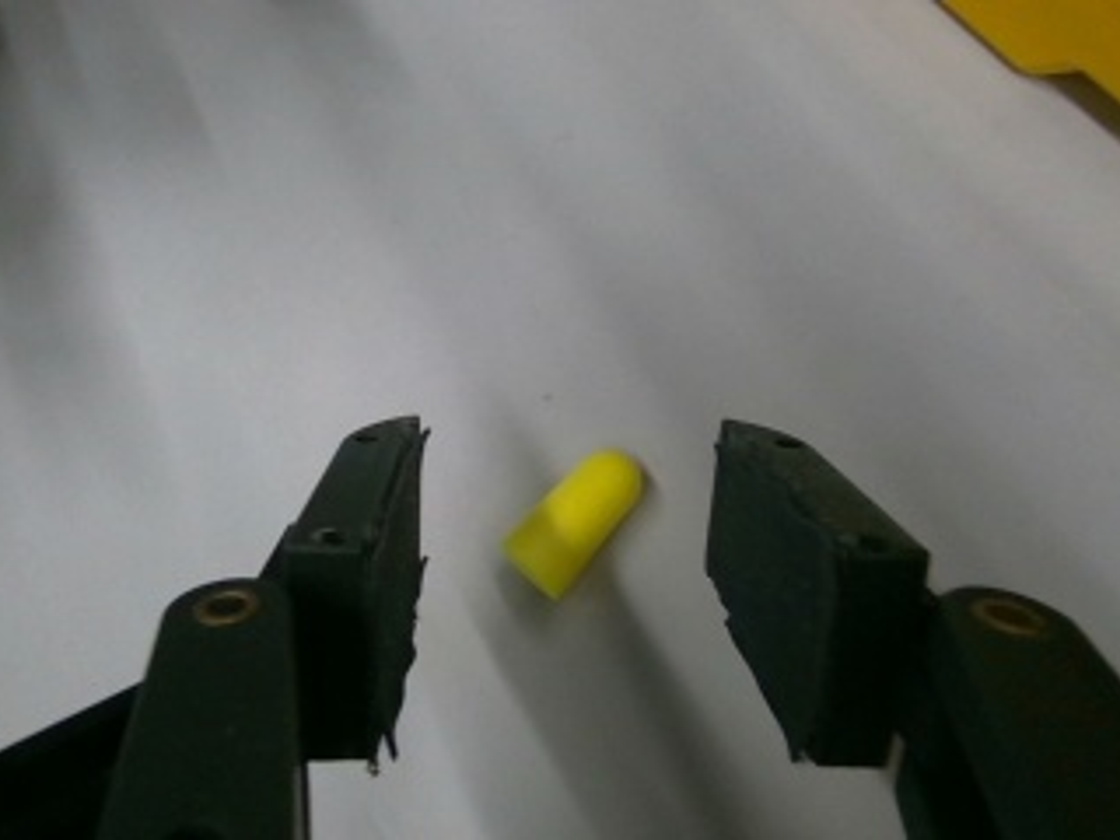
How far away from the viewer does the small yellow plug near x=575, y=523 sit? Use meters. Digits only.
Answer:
0.121
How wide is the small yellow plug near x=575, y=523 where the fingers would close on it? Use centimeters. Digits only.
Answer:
1.3
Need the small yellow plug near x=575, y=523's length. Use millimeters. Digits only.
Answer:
26
